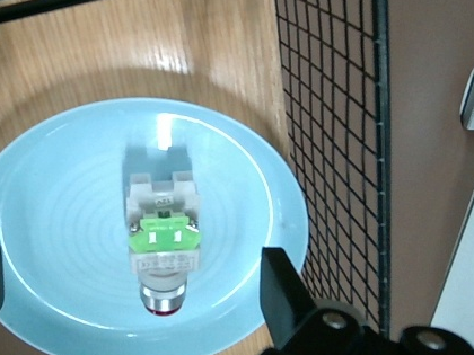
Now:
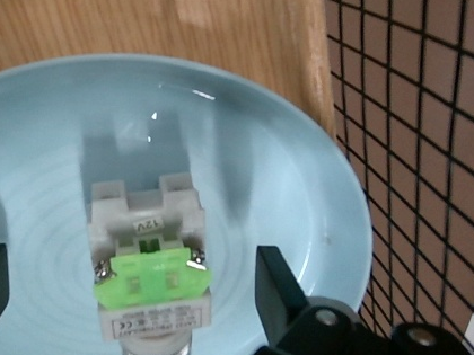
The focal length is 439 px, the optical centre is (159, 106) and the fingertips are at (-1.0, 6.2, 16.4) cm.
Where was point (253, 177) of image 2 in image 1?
[233, 177]
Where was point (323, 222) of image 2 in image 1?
[279, 211]
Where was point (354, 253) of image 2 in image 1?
[298, 232]
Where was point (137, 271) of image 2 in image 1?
[156, 229]
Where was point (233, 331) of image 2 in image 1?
[217, 288]
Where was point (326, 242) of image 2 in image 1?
[282, 226]
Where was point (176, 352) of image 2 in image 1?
[176, 287]
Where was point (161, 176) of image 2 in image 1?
[174, 172]
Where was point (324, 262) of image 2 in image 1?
[281, 238]
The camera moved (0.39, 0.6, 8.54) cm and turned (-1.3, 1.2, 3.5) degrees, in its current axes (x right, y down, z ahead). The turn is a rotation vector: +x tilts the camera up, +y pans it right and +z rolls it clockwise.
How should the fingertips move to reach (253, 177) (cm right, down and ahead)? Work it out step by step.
Same point in image 1: (233, 177)
Lens distortion: small
Without the rotation = (233, 177) rotated by (1.3, -1.2, -3.5) degrees = (227, 162)
Shift in x = 227 - 253 = -26 px
Pixels from centre = 227 - 159 = 68 px
Depth = (focal length * move right - pixels from centre * move ahead) / shift = (439 * 0.39 - 68 * 8.54) / (-26) = (171.21 - 580.72) / (-26) = -409.51 / (-26) = 15.8 cm
Right of the camera = (x - centre x) * depth / focal length = (253 - 159) * 15.8 / 439 = 3.4 cm
Down from the camera = (y - centre y) * depth / focal length = (177 - 106) * 15.8 / 439 = 2.6 cm
Offset = (right, down, depth) - fingertips = (3.4, 2.6, 15.8) - (-1.0, 6.2, 16.4) = (4.4, -3.6, -0.6) cm
Between the fingers? no
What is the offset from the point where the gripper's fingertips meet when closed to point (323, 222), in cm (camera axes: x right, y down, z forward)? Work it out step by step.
Same point in image 1: (279, 211)
Lens distortion: small
Without the rotation = (279, 211) rotated by (1.3, -1.2, -3.5) degrees = (274, 193)
Shift in x = 274 - 323 = -49 px
Pixels from centre = 274 - 159 = 115 px
Depth = (focal length * move right - pixels from centre * move ahead) / shift = (439 * 0.39 - 115 * 8.54) / (-49) = (171.21 - 982.1) / (-49) = -810.89 / (-49) = 16.5 cm
Right of the camera = (x - centre x) * depth / focal length = (323 - 159) * 16.5 / 439 = 6.2 cm
Down from the camera = (y - centre y) * depth / focal length = (222 - 106) * 16.5 / 439 = 4.4 cm
Offset = (right, down, depth) - fingertips = (6.2, 4.4, 16.5) - (-1.0, 6.2, 16.4) = (7.2, -1.8, 0.1) cm
Between the fingers? no
